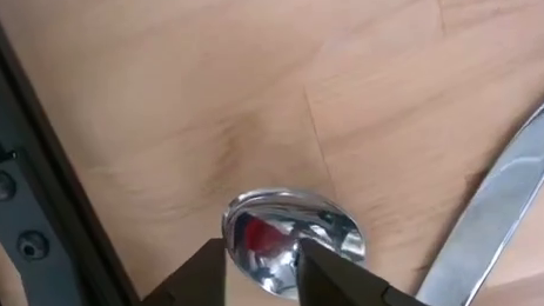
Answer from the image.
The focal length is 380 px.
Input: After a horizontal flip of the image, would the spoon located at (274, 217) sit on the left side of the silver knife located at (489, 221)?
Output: no
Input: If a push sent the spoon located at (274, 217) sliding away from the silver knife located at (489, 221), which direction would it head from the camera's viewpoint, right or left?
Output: left
